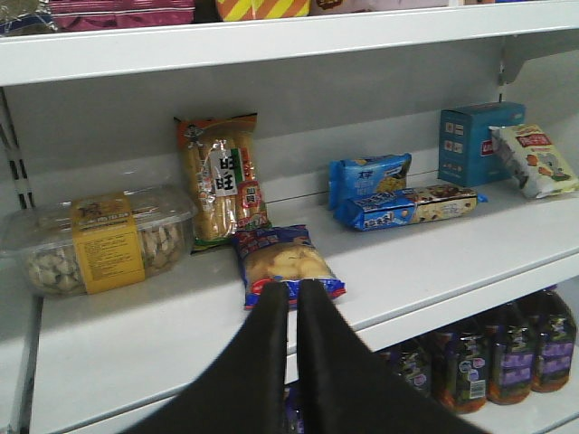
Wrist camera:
In terms of distance to the camera, which is greater: the spot at (155, 37) or the spot at (405, 65)?
the spot at (405, 65)
Distance from the spot at (155, 37) to the spot at (74, 191)?
~43 centimetres
What's the range from the camera to the spot at (74, 191)?
~67 centimetres
